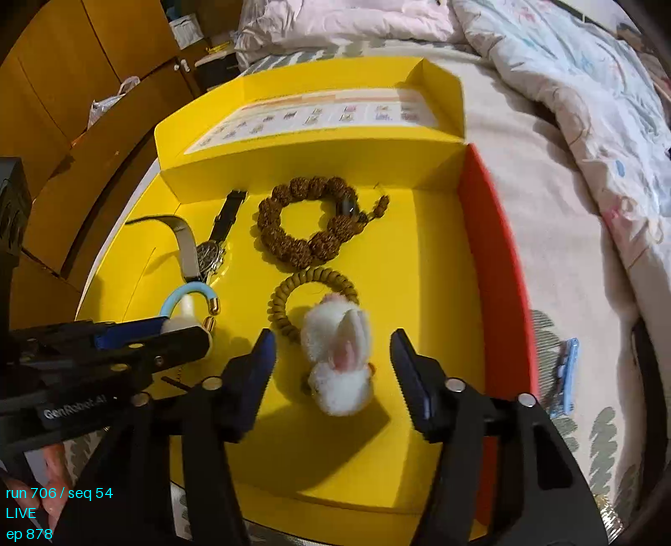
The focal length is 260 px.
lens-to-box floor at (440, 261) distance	17.4 cm.
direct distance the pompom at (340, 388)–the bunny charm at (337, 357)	1.4 cm.
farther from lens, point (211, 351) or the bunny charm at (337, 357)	Point (211, 351).
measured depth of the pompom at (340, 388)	10.0 cm.
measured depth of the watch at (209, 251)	20.7 cm.
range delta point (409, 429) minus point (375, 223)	-8.2 cm.
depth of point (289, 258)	17.8 cm.
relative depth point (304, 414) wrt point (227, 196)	-11.2 cm.
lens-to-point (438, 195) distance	21.0 cm.
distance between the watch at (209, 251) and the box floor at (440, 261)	18.7 cm.
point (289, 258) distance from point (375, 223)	7.4 cm.
